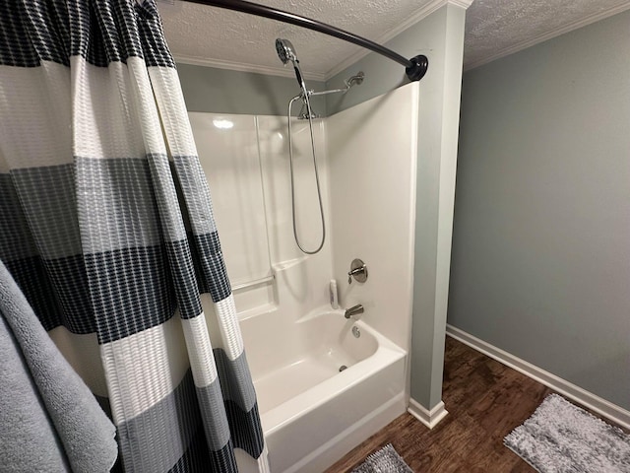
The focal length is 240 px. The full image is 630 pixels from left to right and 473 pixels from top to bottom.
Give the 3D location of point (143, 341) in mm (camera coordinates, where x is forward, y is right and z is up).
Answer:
(544, -392, -239)

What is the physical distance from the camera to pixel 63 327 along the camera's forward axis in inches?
22.0

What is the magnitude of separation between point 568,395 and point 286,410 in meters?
1.80

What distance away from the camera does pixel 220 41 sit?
120cm

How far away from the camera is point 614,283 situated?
4.22 ft

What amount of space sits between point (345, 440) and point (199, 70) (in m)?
2.20

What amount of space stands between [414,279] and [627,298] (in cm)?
109

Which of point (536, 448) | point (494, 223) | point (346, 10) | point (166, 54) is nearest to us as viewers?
point (166, 54)

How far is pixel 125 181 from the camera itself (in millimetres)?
528

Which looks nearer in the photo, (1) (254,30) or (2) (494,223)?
(1) (254,30)

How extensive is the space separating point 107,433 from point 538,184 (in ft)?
7.17

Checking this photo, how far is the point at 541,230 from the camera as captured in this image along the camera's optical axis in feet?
4.98

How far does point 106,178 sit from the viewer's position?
0.51 metres

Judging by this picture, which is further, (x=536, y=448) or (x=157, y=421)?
(x=536, y=448)

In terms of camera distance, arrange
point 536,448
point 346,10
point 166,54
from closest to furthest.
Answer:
point 166,54
point 346,10
point 536,448

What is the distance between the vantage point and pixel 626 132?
3.84 ft

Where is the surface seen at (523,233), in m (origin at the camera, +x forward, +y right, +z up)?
(1.60, 1.40, 0.02)

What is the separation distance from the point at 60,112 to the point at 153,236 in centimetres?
30

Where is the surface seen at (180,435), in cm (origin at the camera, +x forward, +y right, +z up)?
(63, -35, -52)

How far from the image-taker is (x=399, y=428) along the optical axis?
1403mm

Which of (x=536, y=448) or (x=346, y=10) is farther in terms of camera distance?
(x=536, y=448)

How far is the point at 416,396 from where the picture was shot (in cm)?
146

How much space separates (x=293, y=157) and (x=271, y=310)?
1124 mm
